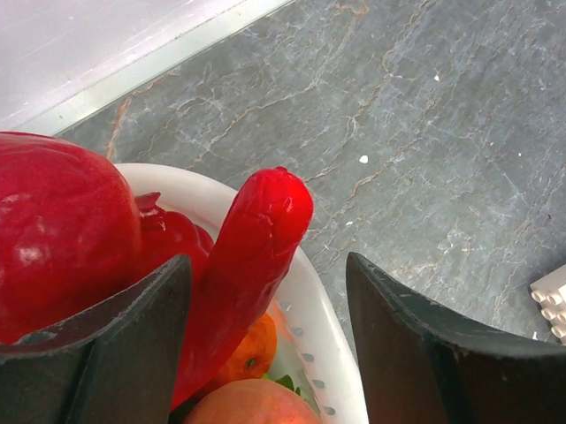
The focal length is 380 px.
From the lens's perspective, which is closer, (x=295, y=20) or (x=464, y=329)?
(x=464, y=329)

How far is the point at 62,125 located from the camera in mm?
305

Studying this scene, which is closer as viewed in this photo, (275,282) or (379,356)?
(379,356)

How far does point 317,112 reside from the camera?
32.2 cm

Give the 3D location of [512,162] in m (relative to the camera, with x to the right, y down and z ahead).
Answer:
(0.196, -0.042, 0.330)

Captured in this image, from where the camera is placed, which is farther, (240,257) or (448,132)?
(448,132)

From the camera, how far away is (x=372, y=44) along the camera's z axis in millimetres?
331

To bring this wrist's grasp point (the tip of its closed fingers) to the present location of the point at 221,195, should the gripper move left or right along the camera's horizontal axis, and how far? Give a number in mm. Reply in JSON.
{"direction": "left", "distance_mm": 20}

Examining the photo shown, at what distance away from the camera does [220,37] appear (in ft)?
1.057

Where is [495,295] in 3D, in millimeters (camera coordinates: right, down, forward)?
(175, 69, 318)

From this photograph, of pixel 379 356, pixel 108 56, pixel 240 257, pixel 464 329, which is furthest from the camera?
pixel 108 56

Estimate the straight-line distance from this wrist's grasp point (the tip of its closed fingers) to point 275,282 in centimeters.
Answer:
1.5

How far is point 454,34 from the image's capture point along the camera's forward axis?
338 mm

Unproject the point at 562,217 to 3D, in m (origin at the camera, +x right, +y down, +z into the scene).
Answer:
(0.238, 0.005, 0.329)

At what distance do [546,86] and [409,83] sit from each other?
12.3 cm

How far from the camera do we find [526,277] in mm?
322

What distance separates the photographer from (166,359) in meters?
0.110

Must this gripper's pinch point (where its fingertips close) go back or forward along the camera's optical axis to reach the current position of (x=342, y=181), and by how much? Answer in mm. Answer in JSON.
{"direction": "forward", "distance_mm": 169}

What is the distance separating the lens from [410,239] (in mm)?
317

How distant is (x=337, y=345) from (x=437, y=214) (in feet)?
0.659

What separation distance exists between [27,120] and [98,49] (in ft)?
0.267

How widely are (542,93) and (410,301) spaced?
1.104 ft

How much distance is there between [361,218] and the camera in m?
0.316

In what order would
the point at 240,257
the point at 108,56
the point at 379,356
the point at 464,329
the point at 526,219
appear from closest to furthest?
the point at 464,329 → the point at 379,356 → the point at 240,257 → the point at 108,56 → the point at 526,219

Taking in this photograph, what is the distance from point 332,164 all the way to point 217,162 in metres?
0.095

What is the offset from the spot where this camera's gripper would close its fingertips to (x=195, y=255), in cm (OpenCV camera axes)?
(-3.2, 0.0, 1.6)

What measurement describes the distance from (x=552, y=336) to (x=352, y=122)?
242 mm
